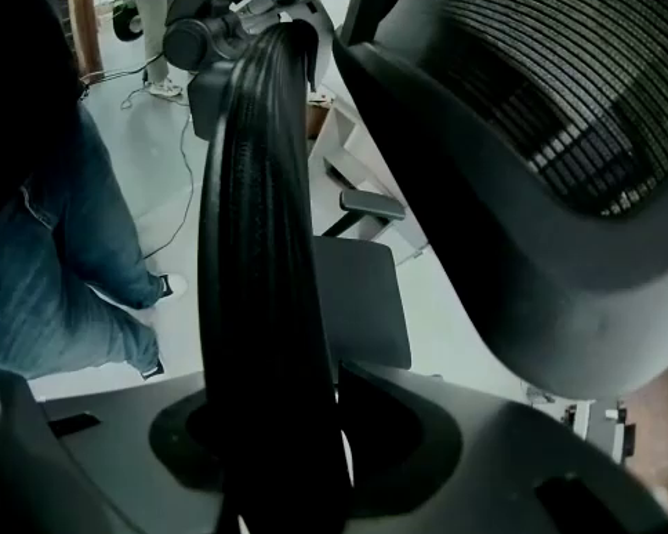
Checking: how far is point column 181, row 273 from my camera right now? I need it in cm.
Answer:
88.6 centimeters, roughly.
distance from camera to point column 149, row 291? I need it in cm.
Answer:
It's 67.9 centimeters away.
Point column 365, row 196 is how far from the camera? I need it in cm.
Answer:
Roughly 21.7 centimeters from the viewpoint.
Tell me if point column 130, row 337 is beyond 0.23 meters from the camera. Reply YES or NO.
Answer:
YES
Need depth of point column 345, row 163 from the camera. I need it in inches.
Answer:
It's 50.1 inches away.
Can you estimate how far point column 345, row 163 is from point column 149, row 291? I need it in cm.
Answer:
Approximately 130.6 centimeters.
